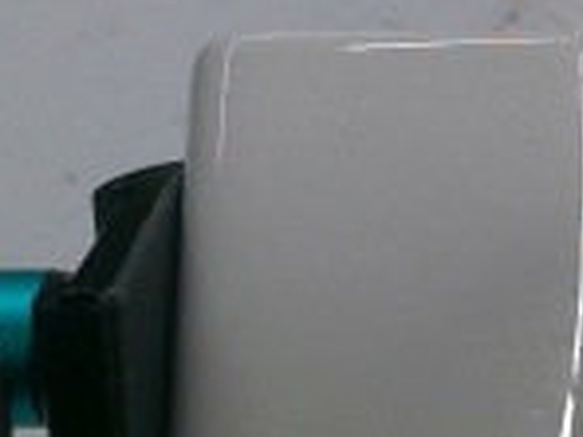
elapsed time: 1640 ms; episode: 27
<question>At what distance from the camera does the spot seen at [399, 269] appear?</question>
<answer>~3.7 inches.</answer>
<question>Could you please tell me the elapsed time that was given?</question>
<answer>1640 ms</answer>
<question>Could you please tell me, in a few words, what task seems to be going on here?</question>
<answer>Gripping or touching a pale object</answer>
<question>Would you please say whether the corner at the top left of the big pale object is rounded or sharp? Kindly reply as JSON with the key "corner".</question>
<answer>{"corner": "rounded"}</answer>
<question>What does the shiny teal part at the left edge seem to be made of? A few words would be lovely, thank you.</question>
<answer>Coloured metal, it seems</answer>
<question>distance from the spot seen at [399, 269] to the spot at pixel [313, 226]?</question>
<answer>~0.4 inches.</answer>
